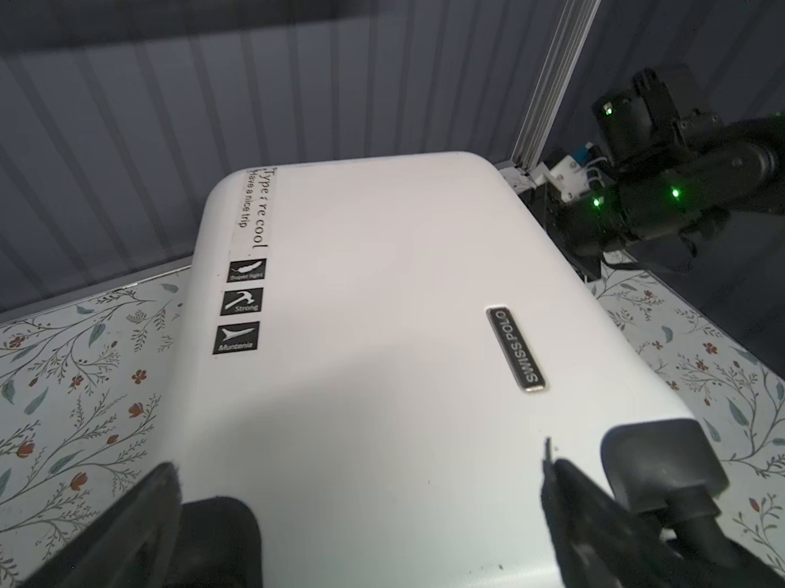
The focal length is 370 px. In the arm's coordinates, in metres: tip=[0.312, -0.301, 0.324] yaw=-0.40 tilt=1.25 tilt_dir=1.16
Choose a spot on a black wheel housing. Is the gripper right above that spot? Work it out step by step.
Black wheel housing: pixel (661, 459)
Where the gripper would land: (352, 560)
Offset right in the picture ≈ 0.158 m
Offset up in the picture ≈ 0.037 m
Picture right, in the arm's axes = (cos(yaw), sin(yaw)) = (cos(-0.40), sin(-0.40)) = (0.921, -0.389)
Picture up, in the arm's axes = (-sin(yaw), cos(yaw)) = (0.389, 0.921)
Move = offset right × picture right + offset up × picture up = 0.158 × (0.921, -0.389) + 0.037 × (0.389, 0.921) = (0.160, -0.027) m
Goal = tip + move = (0.312, -0.301) + (0.160, -0.027) = (0.472, -0.328) m
Length of the move = √(0.160² + (-0.027)²) = 0.162 m
Lined up (within 0.02 m)? 0.162 ≥ 0.02, so no
